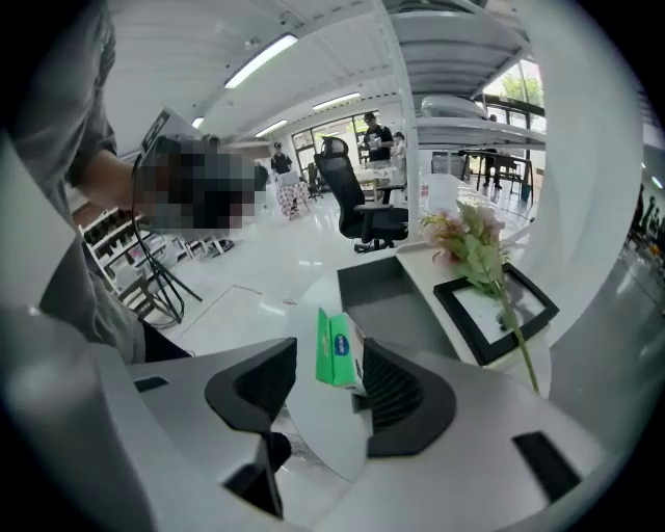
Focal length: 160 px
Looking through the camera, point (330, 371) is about 0.12 m away.
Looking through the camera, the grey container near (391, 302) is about 0.28 m away.
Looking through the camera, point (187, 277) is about 2.06 m away.
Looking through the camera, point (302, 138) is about 4.24 m away.
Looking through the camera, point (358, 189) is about 1.31 m away.
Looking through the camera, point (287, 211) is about 3.28 m away.
